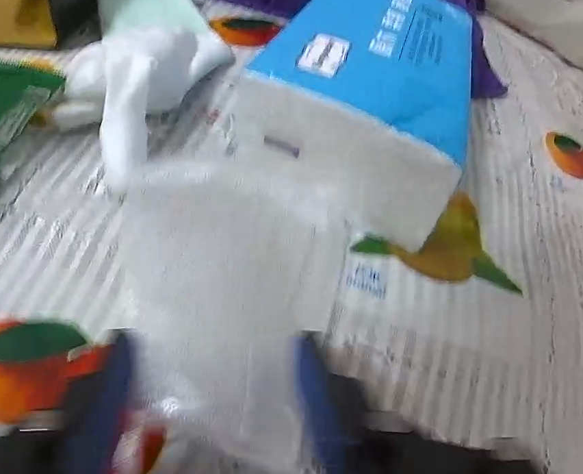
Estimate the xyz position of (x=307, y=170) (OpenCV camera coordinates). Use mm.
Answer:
(7, -26, 167)

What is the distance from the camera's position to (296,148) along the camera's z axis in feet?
0.53

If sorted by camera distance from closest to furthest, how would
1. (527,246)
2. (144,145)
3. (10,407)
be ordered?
(10,407)
(144,145)
(527,246)

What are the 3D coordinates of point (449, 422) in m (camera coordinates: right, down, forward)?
(0.061, 0.068, 0.139)

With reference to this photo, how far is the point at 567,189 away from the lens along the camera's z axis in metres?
0.23

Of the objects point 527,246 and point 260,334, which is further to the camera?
point 527,246

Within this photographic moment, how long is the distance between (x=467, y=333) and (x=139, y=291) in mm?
132

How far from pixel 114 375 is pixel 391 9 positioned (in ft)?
0.65

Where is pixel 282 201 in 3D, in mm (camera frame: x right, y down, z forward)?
(-4, -15, 179)

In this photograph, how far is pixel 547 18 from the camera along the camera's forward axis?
13.93 inches

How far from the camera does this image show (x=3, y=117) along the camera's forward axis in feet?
0.52

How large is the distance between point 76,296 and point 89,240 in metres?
0.02

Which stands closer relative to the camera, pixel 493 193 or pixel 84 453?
pixel 84 453

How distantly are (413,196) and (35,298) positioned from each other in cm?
14.7

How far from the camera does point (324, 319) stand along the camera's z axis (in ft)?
0.50

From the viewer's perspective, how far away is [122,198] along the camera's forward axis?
164 mm

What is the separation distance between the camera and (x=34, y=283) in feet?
0.45

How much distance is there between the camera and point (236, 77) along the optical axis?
8.93 inches

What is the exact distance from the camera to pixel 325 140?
15.2 cm

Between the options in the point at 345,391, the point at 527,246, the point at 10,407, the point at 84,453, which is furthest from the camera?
the point at 527,246

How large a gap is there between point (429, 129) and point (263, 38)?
6.30 inches

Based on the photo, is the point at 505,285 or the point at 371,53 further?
the point at 505,285

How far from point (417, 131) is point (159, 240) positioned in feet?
0.34
